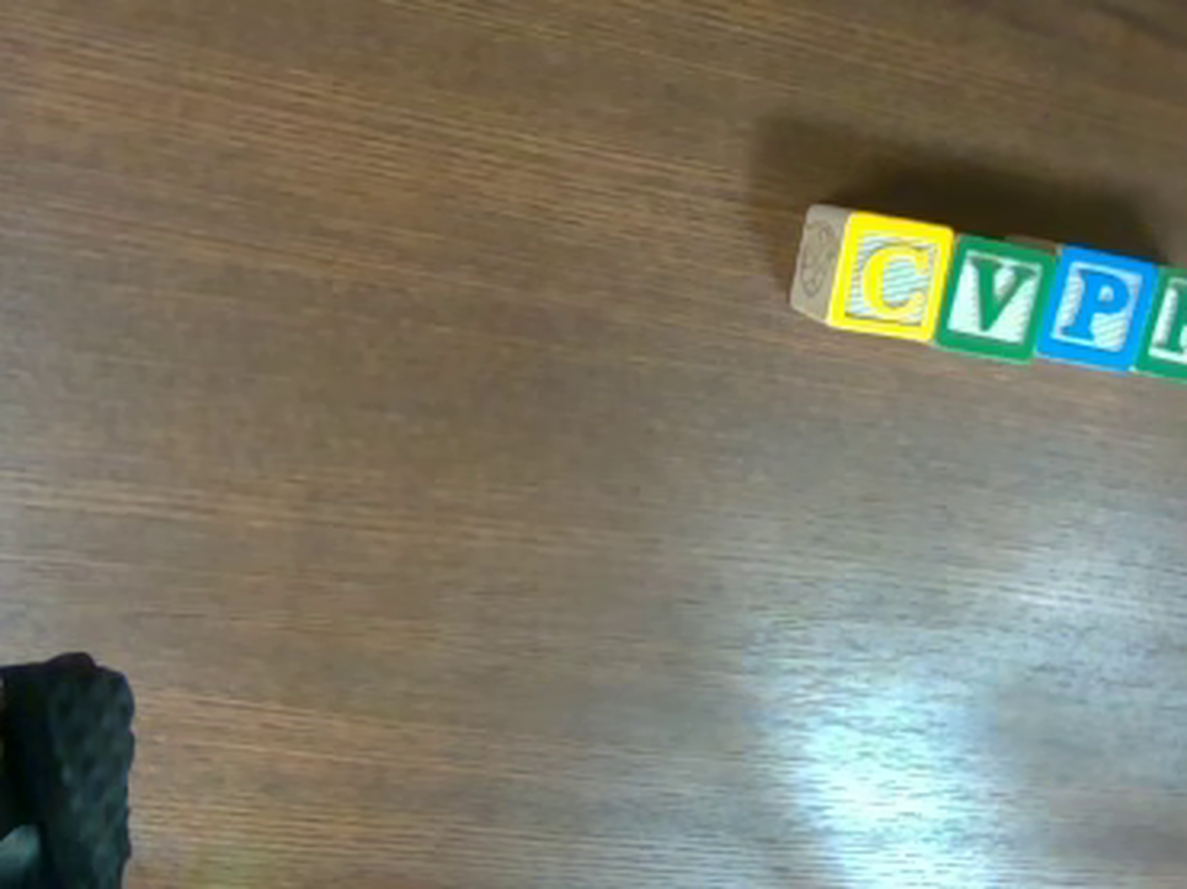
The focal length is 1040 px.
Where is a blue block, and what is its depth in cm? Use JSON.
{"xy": [1099, 305], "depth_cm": 27.6}
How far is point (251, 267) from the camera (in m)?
0.26
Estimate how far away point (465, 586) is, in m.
0.29
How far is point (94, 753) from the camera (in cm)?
8.8
